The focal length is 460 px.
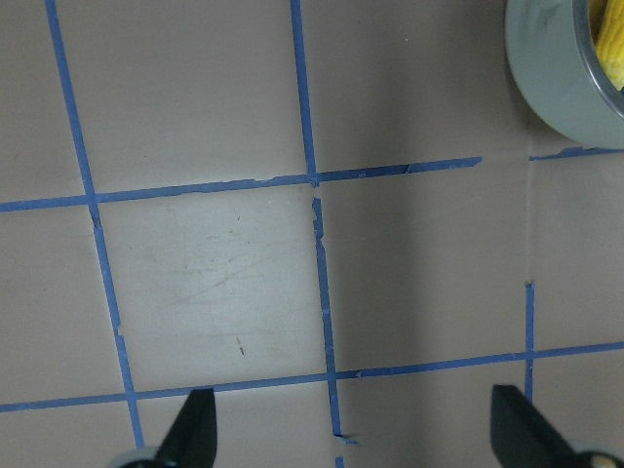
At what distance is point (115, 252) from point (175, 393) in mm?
182

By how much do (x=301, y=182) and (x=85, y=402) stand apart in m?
0.37

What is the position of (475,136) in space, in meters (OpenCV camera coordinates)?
(0.164, -0.101, 0.481)

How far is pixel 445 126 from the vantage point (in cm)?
47.7

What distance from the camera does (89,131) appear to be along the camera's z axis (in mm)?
462

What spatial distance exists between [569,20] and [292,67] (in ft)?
0.80

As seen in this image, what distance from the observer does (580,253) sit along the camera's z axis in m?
0.52

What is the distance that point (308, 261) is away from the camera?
19.97 inches

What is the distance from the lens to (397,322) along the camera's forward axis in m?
0.53

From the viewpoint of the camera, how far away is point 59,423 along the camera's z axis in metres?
0.54

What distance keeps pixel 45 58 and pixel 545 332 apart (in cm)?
61.7

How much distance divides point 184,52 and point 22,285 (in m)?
0.31

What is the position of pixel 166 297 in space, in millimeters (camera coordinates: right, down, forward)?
(-172, 73, 510)

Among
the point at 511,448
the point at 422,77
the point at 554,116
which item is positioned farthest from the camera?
the point at 422,77

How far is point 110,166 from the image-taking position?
47.2cm

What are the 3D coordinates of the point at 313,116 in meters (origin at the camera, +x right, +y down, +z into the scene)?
(-0.007, -0.119, 0.468)

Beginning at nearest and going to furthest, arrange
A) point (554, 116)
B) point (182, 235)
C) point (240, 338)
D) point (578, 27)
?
point (578, 27), point (554, 116), point (182, 235), point (240, 338)

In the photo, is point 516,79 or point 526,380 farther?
point 526,380

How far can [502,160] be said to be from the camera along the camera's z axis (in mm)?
489

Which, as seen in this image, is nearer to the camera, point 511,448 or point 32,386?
point 511,448

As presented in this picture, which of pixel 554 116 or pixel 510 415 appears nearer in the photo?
pixel 510 415

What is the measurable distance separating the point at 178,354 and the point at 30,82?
32.4cm

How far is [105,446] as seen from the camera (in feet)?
1.82
